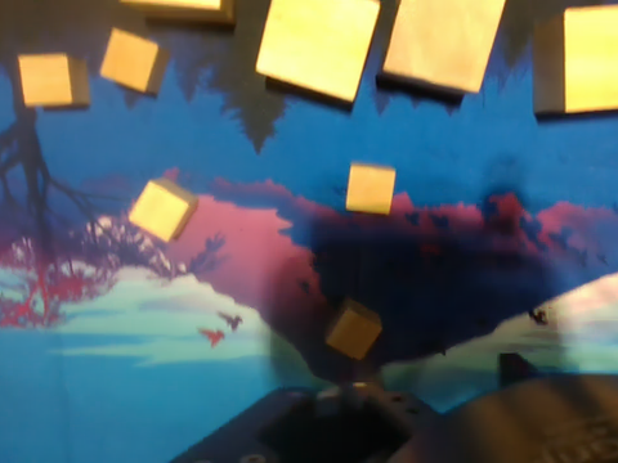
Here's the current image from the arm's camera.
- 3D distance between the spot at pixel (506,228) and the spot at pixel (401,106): 0.116 metres
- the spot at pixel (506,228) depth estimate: 0.414 metres
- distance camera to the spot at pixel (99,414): 0.448 metres
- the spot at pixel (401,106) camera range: 0.400 metres
